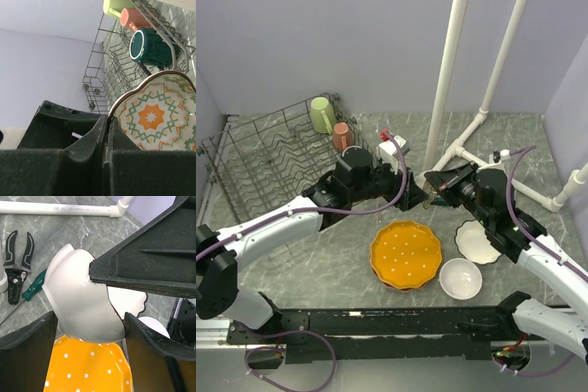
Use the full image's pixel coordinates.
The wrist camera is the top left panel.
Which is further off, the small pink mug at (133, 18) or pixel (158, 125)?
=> The more distant is the small pink mug at (133, 18).
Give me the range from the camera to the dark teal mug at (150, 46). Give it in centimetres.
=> 38 cm from the camera.
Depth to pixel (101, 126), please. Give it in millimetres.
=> Maybe 115 mm.
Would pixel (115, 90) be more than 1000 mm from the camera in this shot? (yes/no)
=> No.
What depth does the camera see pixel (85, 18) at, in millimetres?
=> That's 751 mm.
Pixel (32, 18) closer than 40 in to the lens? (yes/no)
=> Yes.
